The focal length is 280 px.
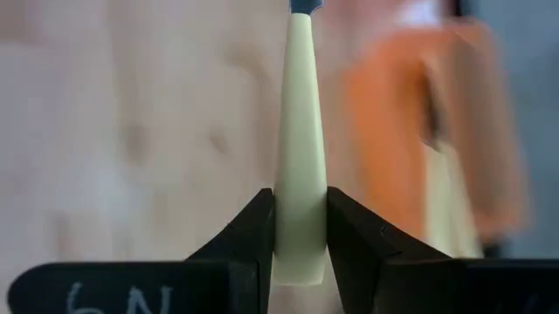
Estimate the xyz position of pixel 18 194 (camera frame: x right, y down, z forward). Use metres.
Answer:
(-0.180, 0.027, 0.197)

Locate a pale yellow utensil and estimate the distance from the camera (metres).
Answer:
(299, 148), 0.106 metres

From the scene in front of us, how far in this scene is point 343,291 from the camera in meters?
0.086

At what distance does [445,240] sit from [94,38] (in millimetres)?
305

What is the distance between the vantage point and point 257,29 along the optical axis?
25.4 centimetres

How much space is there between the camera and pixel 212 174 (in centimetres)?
23.6

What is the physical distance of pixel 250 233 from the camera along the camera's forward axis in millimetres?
70

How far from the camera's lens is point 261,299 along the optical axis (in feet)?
0.226

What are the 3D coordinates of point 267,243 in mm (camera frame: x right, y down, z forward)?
(-3, 24, 77)

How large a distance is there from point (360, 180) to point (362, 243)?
0.694 ft

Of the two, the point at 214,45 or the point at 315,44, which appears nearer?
the point at 214,45

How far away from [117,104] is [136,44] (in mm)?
50

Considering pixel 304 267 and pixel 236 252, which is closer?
pixel 236 252

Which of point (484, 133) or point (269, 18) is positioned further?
point (484, 133)

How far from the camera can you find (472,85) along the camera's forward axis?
0.279 metres

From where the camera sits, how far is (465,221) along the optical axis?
8.72 inches

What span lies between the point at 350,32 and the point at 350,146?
0.370ft

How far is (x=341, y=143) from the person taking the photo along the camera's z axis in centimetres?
27.2
